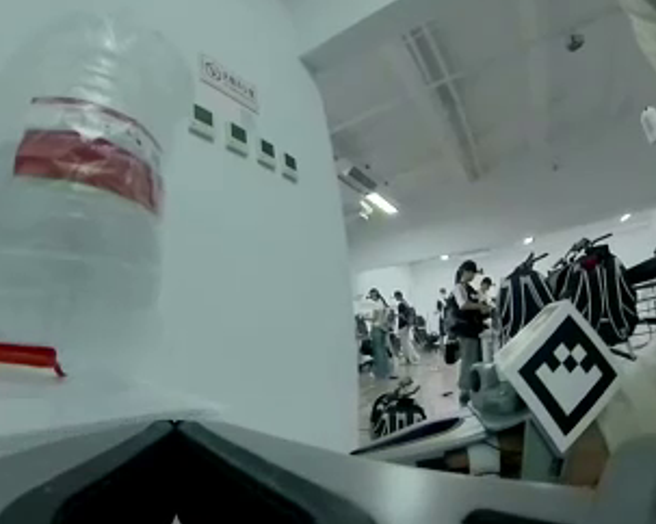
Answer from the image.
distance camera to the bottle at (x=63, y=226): 9.0 in.
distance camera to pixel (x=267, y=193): 39.1 in.
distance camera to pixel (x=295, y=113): 51.2 in.
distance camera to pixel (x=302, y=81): 57.4 in.
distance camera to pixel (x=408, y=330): 249.5 in.
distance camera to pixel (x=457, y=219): 239.8 in.
